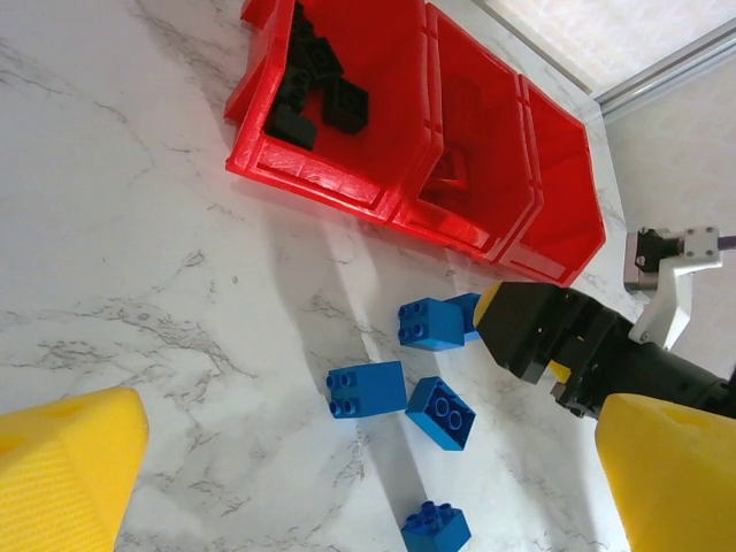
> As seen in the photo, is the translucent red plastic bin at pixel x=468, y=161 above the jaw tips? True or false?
True.
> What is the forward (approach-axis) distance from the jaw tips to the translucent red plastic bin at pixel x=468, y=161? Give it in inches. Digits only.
14.1
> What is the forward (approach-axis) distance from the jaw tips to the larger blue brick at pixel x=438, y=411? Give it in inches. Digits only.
6.8
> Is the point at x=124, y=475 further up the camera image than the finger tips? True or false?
False.
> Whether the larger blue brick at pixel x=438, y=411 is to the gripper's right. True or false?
True.
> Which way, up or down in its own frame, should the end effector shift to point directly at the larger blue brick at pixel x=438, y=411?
down
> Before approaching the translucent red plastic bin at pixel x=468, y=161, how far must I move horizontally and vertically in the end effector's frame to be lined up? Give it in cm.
right: 9.0, down: 4.5
